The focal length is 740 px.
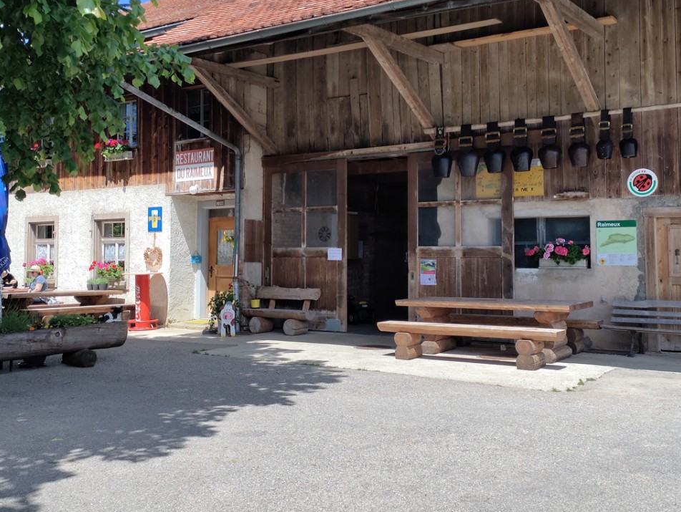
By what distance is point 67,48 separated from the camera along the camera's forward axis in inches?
186

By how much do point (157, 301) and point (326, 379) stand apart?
6819 mm

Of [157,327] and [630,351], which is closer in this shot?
[630,351]

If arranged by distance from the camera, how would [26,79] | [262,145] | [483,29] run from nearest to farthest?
[26,79], [483,29], [262,145]

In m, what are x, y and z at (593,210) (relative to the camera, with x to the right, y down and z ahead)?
(3.39, -0.62, 9.98)

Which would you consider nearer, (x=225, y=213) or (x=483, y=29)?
(x=483, y=29)

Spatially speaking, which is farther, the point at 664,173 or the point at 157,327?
the point at 157,327

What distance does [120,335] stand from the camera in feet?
30.0

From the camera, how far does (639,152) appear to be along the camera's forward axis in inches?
380

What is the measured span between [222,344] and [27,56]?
6274mm

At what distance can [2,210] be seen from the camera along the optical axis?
988 centimetres

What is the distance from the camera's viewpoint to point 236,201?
1299 centimetres

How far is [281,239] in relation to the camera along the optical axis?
1283cm

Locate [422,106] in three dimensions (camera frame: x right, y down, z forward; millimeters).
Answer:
(1210, -2220, 10876)

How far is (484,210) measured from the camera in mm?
10804

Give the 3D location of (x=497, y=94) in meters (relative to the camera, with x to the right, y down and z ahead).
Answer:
(2.26, -2.32, 10.60)

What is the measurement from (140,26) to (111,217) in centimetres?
381

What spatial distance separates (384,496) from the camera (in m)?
4.06

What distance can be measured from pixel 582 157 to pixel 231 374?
5.38 meters

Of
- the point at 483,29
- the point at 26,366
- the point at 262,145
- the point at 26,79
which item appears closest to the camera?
the point at 26,79

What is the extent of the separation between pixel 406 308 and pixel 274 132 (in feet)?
14.6

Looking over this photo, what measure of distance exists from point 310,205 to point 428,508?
8.95 meters

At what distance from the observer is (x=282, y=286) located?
42.2ft
